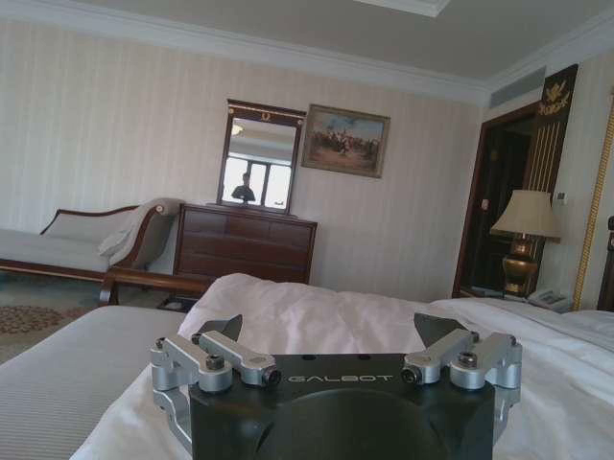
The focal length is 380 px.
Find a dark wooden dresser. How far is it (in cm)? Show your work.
Location: (223, 240)
Opposite edges: (178, 239), (311, 254)
Size in pixels = sqrt((311 - 178)^2 + (254 - 239)^2) = 134 px
Actual size: about 113.0 cm
Distance = focal length * actual size / size in pixels = 380 * 113.0 / 134 = 320.4 cm
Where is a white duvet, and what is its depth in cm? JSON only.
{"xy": [561, 421], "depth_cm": 77.9}
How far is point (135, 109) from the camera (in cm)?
351.0
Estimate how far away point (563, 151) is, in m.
2.682
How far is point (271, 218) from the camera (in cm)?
322.3
